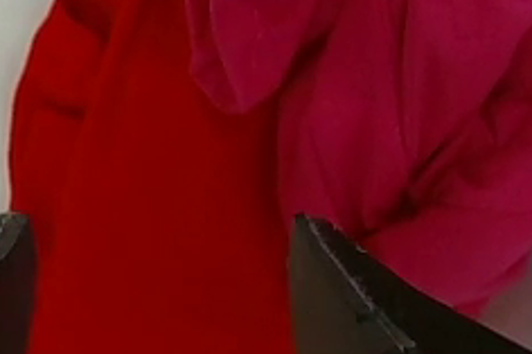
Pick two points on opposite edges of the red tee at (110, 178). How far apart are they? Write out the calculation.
True size: about 10.2 cm
Opposite edges: (10, 183), (273, 170)
Apparent size = sqrt((273 - 10)^2 + (183 - 170)^2) = 263 px
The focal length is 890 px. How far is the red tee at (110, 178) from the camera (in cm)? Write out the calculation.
Distance = focal length * true size / apparent size = 890 * 10.2 / 263 = 34.5 cm
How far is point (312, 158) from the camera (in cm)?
32.0
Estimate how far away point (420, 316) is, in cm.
9.5
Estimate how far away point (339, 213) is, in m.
0.324
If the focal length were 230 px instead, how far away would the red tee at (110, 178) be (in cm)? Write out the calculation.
Distance = focal length * true size / apparent size = 230 * 10.2 / 263 = 8.9 cm
